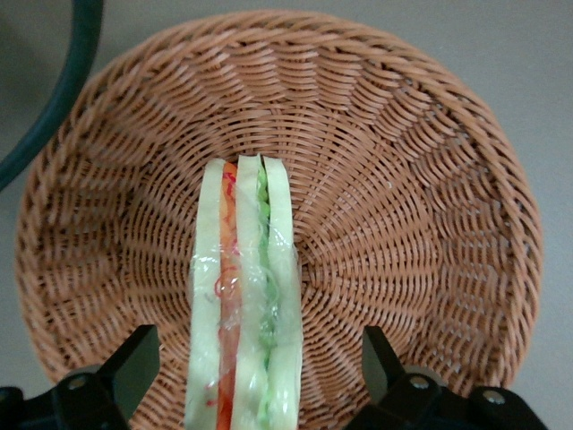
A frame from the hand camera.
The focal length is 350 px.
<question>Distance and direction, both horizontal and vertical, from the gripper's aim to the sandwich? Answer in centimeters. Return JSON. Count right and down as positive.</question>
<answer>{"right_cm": -0.9, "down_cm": -1.8}</answer>
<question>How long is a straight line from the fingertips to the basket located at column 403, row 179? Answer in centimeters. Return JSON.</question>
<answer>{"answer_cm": 13.0}</answer>
